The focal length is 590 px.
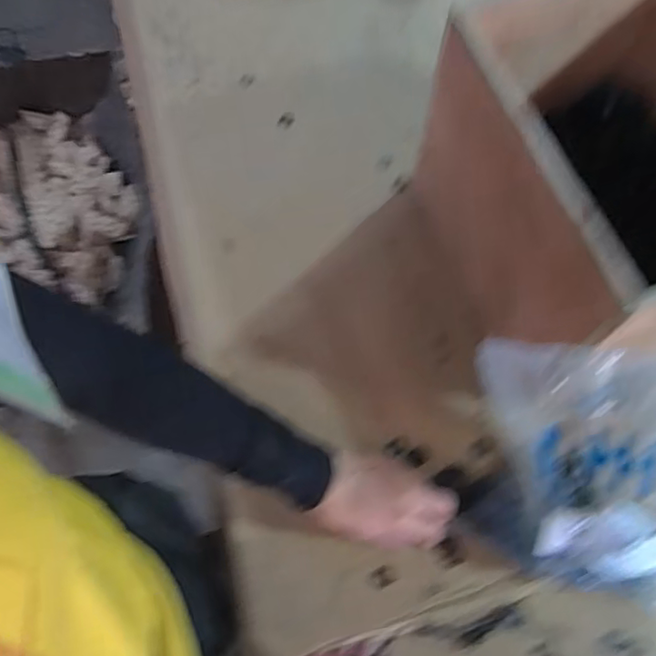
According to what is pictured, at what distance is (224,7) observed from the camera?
87.9cm

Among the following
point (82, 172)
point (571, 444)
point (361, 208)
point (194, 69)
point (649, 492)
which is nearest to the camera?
point (649, 492)

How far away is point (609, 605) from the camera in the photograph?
55.4cm

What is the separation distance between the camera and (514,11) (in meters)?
0.590

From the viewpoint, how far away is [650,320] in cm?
45.7

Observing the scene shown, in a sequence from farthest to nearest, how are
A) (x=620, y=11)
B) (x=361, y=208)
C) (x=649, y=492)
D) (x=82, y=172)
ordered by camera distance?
1. (x=82, y=172)
2. (x=361, y=208)
3. (x=620, y=11)
4. (x=649, y=492)

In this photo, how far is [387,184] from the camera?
750 mm

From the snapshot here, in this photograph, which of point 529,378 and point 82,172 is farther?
point 82,172

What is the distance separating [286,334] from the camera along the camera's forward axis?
66.6cm

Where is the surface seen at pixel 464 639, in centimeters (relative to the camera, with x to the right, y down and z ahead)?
(12.9, 29.5, 53.9)

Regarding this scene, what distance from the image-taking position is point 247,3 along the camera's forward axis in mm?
887

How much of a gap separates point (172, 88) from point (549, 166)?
0.549 meters

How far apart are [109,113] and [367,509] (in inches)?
61.50

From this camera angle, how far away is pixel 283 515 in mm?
569

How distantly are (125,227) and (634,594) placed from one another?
1321mm

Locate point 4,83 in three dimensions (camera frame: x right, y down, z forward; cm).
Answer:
(-88.3, -65.8, 167.1)

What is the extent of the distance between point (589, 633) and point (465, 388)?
0.863ft

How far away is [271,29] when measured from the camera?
2.777ft

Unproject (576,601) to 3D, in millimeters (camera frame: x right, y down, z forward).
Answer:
(242, 268, 557)

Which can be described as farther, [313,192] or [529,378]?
[313,192]

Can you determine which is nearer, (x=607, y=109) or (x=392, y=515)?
(x=392, y=515)

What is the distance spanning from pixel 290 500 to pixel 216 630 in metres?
0.114

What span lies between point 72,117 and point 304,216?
4.367ft
